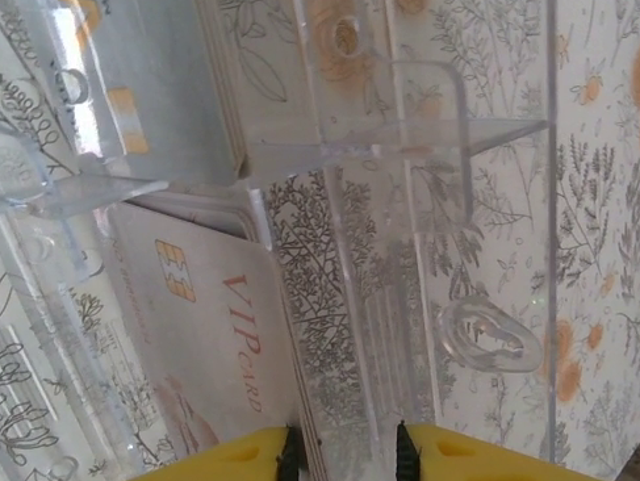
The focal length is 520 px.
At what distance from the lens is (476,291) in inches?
9.80

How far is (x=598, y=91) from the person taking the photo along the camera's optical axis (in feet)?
0.924

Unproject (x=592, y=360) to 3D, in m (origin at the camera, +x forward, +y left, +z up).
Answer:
(0.352, -0.193, -0.085)

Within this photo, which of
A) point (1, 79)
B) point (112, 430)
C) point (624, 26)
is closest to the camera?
point (1, 79)

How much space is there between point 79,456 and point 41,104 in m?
0.098

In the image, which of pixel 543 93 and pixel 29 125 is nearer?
pixel 29 125

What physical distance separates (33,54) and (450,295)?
0.184m

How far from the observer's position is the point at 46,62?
126 millimetres

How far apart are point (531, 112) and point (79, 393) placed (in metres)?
0.225

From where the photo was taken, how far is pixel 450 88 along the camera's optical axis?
20.6cm

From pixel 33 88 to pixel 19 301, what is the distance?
0.173ft

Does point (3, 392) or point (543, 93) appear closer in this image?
point (3, 392)

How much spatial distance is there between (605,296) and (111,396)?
322mm

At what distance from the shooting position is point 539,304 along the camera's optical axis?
0.290 m

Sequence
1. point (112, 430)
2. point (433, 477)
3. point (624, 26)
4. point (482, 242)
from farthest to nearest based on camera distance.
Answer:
point (624, 26), point (482, 242), point (112, 430), point (433, 477)

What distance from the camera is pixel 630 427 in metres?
0.432

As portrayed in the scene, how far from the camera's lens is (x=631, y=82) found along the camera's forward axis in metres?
0.302

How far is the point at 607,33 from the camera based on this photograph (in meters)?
0.274

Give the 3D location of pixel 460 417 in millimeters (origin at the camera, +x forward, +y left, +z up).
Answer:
(263, -74, -92)

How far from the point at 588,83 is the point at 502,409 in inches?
7.42

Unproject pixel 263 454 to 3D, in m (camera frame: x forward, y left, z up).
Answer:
(0.079, 0.009, -0.033)

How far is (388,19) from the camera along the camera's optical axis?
0.182 m

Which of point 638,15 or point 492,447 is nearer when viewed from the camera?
point 492,447
